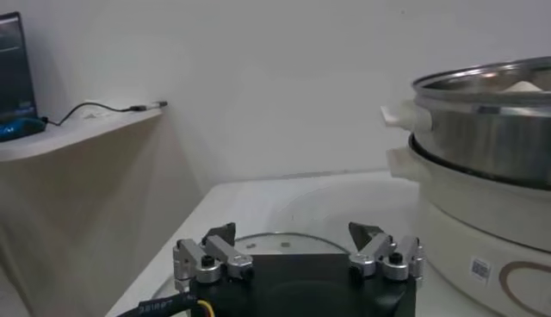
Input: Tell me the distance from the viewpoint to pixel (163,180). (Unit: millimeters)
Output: 755 millimeters.
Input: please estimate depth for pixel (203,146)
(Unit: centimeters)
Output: 70.4 centimeters.
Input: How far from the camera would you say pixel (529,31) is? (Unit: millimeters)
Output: 523 millimeters.
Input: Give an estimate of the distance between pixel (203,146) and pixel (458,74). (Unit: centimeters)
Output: 54.4 centimeters.
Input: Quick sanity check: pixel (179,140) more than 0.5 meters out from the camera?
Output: Yes.
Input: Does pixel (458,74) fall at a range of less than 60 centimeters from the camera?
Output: Yes.
